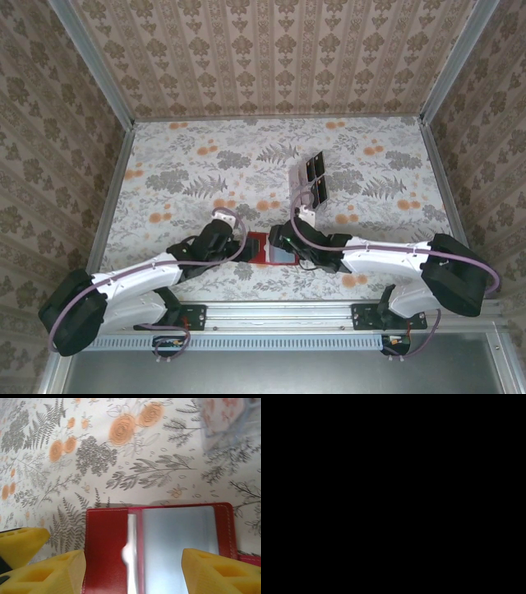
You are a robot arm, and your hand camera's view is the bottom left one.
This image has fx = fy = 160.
Q1. Which one is closer to the lens, the spot at (x=67, y=545) or the spot at (x=188, y=528), in this image? Tell me briefly.
A1. Should be the spot at (x=188, y=528).

Q2. What's the distance from my viewpoint to the spot at (x=231, y=469)? A rough figure will do. Tell me briefly.
A2. Estimated at 13cm.

Q3. Estimate the true distance between the spot at (x=231, y=469) and the holder at pixel (x=106, y=549). A rough figure will do. Tell me briefly.
A3. Straight line: 15cm.

Q4. checking depth order, the spot at (x=110, y=574) or the spot at (x=34, y=537) nearer the camera? Tell me briefly.
A4. Closer: the spot at (x=110, y=574)

Q5. closer one? the holder at pixel (x=106, y=549) / the spot at (x=60, y=522)
Answer in a sentence.
A5. The holder at pixel (x=106, y=549) is nearer the lens.

Q6. What's the camera's distance to the spot at (x=26, y=407)? A rough figure will do. Answer in a sentence.
A6. I'd estimate 38cm.

